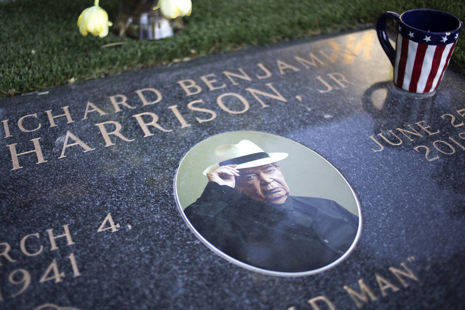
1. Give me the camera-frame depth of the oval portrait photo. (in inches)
25.1
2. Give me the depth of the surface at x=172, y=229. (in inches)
24.2
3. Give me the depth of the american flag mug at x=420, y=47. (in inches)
28.9
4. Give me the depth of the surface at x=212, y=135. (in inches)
28.9
